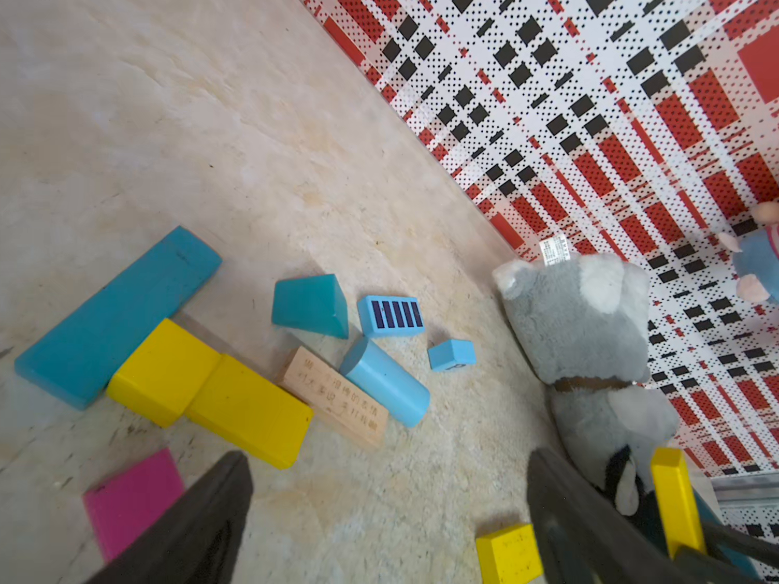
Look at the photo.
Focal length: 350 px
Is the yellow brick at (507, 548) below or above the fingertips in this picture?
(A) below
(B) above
A
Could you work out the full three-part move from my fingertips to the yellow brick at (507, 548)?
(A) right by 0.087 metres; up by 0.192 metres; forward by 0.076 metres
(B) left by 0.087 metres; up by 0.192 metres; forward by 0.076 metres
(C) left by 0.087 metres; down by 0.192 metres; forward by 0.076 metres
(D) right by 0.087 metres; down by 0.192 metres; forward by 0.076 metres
D
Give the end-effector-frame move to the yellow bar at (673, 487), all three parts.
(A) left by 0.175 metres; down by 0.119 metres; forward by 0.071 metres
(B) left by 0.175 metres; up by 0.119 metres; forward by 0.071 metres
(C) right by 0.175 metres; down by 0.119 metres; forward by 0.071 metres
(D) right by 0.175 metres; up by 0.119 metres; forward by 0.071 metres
C
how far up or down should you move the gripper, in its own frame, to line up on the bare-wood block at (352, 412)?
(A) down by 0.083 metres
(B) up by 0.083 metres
A
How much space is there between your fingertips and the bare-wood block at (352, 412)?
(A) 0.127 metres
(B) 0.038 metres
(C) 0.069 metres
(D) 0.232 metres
A
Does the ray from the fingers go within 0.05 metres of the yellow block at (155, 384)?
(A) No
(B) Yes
A
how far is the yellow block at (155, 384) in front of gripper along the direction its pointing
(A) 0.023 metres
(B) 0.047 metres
B
